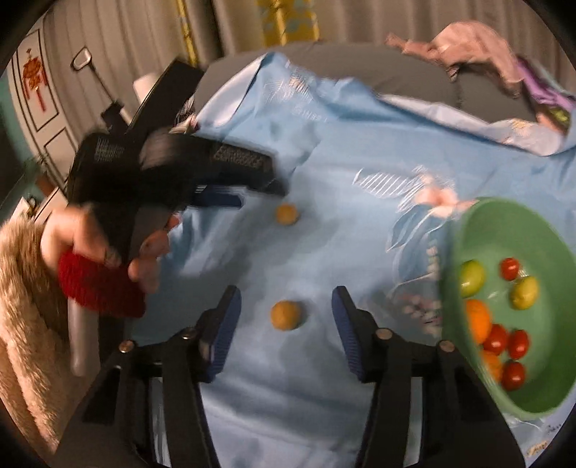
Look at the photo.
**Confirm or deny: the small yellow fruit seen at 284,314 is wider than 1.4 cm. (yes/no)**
Yes

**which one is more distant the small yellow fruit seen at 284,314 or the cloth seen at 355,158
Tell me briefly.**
The cloth, I'd say.

